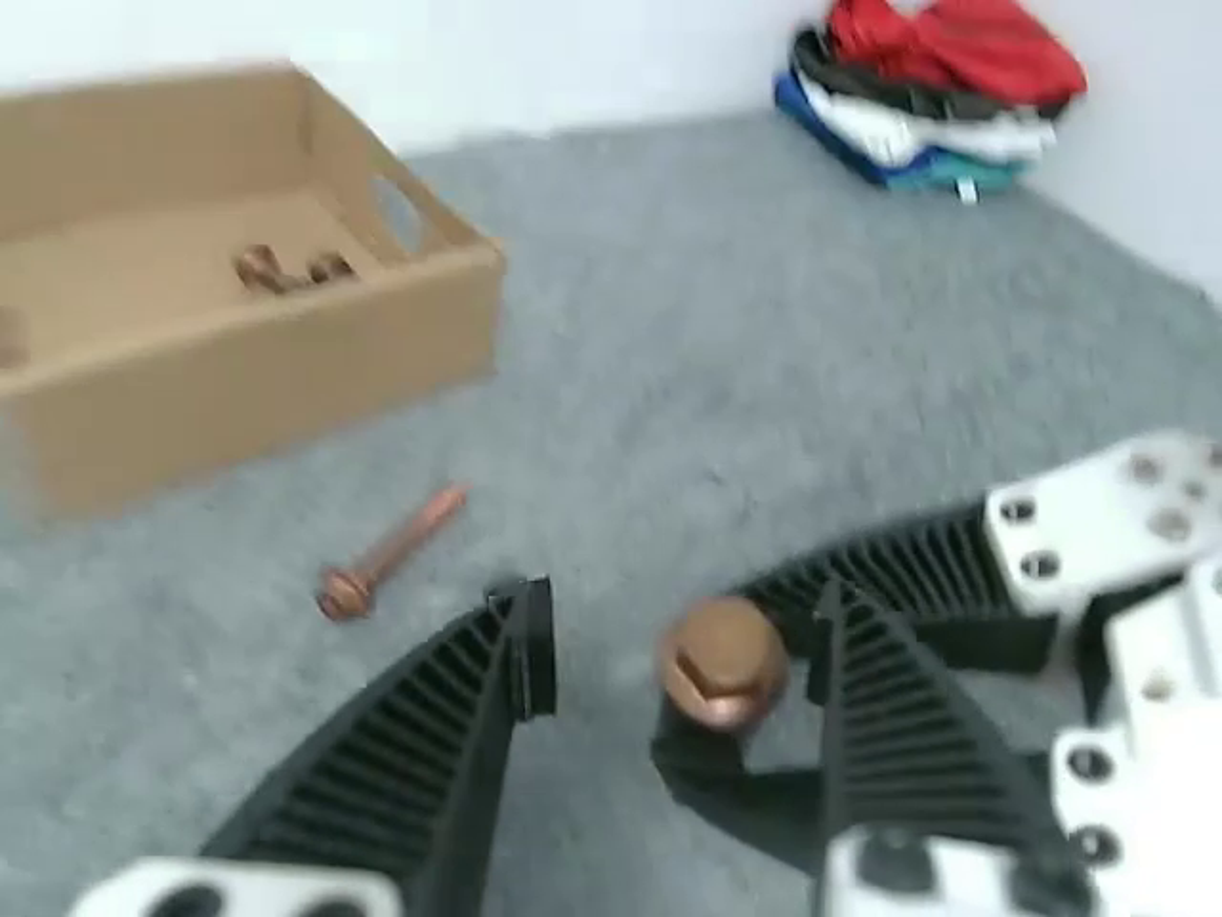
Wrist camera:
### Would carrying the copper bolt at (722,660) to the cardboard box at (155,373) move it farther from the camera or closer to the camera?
farther

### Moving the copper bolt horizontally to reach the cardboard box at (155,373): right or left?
left

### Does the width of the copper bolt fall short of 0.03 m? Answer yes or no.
yes

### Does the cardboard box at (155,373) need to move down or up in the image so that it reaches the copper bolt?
down

